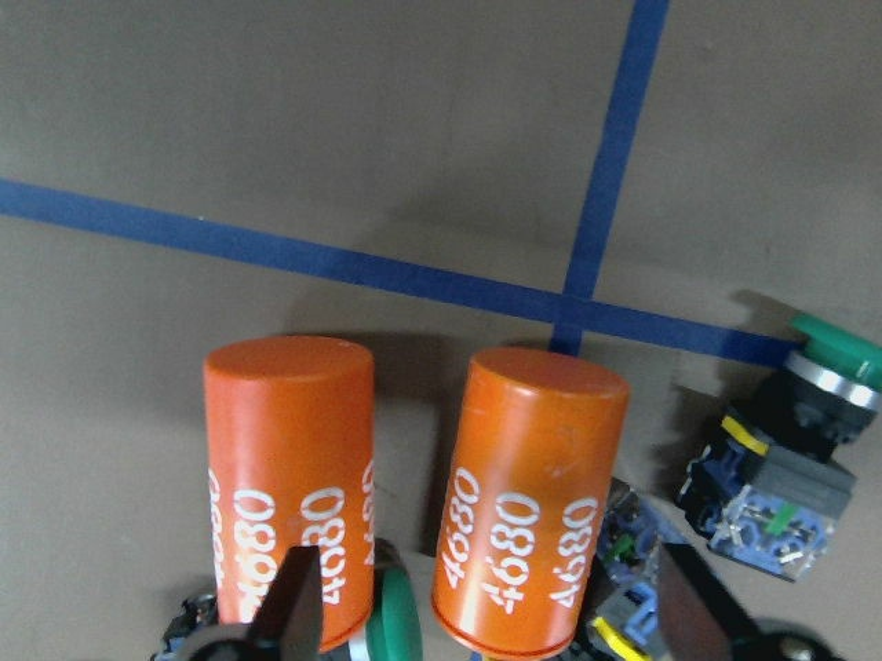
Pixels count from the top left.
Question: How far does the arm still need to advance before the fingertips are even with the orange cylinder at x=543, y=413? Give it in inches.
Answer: 0.3

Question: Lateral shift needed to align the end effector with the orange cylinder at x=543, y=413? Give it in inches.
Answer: 0.5 to the right

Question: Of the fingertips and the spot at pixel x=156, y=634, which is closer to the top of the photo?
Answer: the fingertips

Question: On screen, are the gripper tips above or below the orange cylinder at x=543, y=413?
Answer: below

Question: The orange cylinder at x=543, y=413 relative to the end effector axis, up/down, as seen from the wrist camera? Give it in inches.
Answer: 1.4 up

